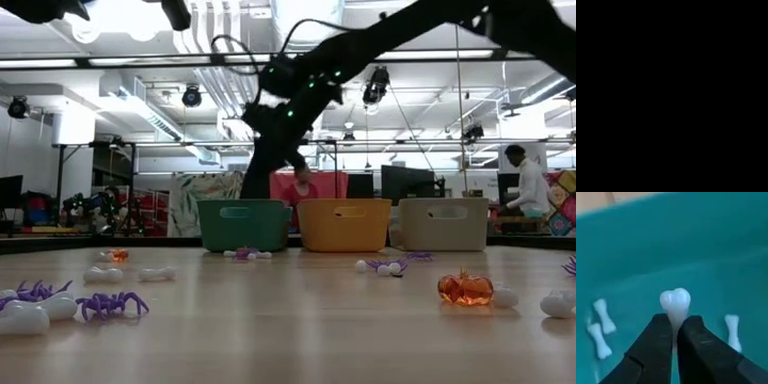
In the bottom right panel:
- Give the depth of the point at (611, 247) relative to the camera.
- 18.9 centimetres, roughly.
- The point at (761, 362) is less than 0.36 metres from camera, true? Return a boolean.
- true
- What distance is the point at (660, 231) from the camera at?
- Depth: 18.8 centimetres.
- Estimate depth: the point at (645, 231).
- Around 18.4 centimetres.
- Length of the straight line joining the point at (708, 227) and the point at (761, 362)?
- It's about 9.4 centimetres.
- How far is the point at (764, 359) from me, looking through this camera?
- I'd estimate 21.3 centimetres.
